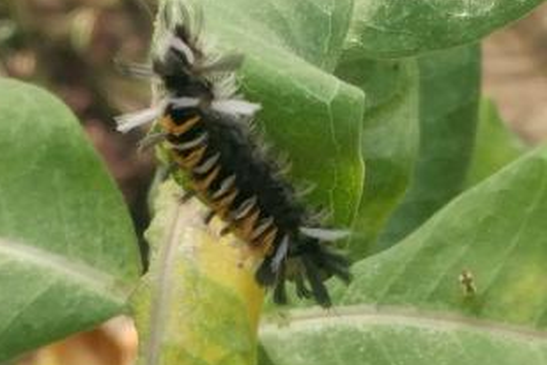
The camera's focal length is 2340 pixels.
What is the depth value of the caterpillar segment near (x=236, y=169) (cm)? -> 23
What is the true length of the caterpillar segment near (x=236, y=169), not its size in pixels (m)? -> 0.03
